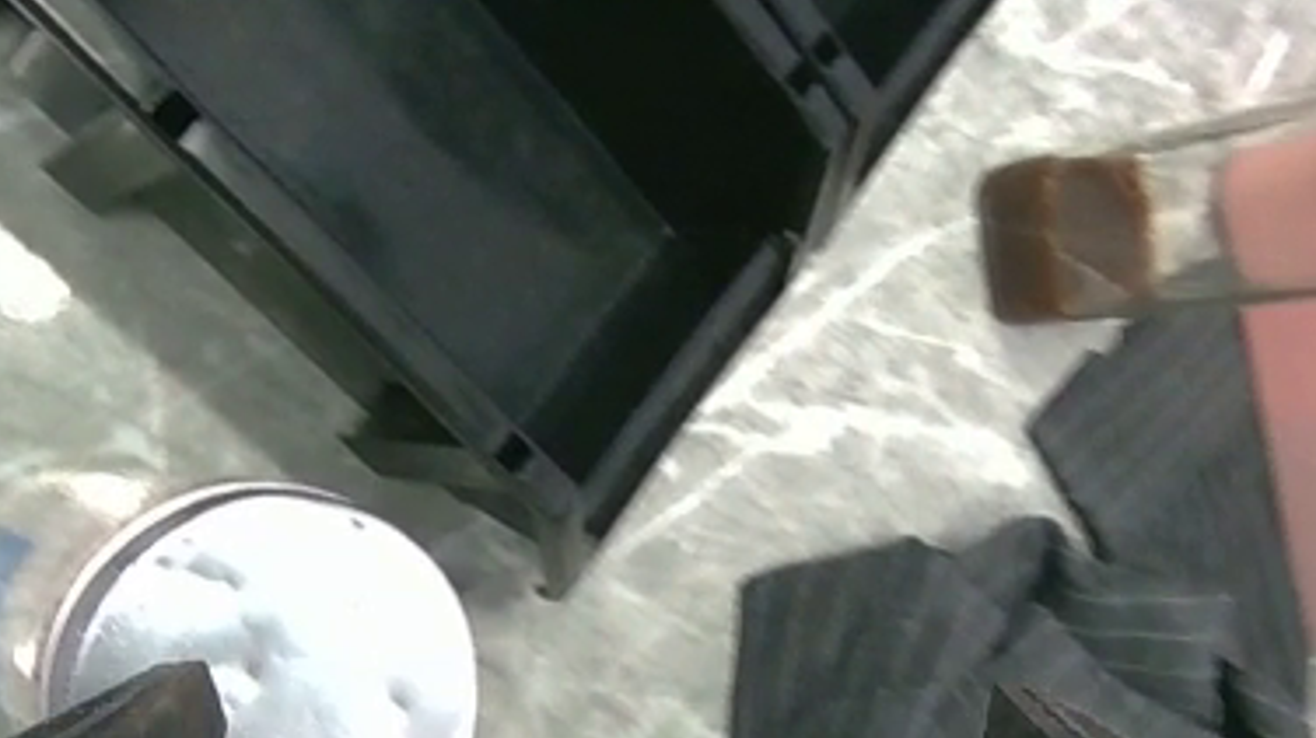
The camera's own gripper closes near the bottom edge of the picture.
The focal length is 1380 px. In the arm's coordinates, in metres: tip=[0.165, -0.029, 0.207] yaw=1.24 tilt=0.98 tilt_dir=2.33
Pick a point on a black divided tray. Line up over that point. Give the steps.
Black divided tray: pixel (523, 12)
Going straight down, the gripper lands at: (410, 653)
Gap right in the image ≈ 0.092 m
Gap up in the image ≈ 0.142 m
Image right, in the arm's axes = (cos(yaw), sin(yaw)) = (cos(1.24), sin(1.24)) = (0.325, 0.946)
Image up, in the arm's axes = (-sin(yaw), cos(yaw)) = (-0.946, 0.325)
Move = gap right × image right + gap up × image up = 0.092 × (0.325, 0.946) + 0.142 × (-0.946, 0.325) = (-0.104, 0.133) m
Goal = tip + move = (0.165, -0.029) + (-0.104, 0.133) = (0.061, 0.104) m
Distance to move = √((-0.104)² + 0.133²) = 0.169 m
Lined up before moving (within 0.02 m)? 0.169 ≥ 0.02, so no
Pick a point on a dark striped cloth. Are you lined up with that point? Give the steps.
Dark striped cloth: pixel (873, 655)
Going straight down, the gripper lands at: (410, 653)
Gap right in the image ≈ 0.185 m
Gap up in the image ≈ -0.025 m
Image right, in the arm's axes = (cos(yaw), sin(yaw)) = (cos(1.24), sin(1.24)) = (0.325, 0.946)
Image up, in the arm's axes = (-sin(yaw), cos(yaw)) = (-0.946, 0.325)
Move = gap right × image right + gap up × image up = 0.185 × (0.325, 0.946) + (-0.025) × (-0.946, 0.325) = (0.084, 0.167) m
Goal = tip + move = (0.165, -0.029) + (0.084, 0.167) = (0.249, 0.138) m
Distance to move = √(0.084² + 0.167²) = 0.187 m
Lined up (within 0.02 m)? 0.187 ≥ 0.02, so no
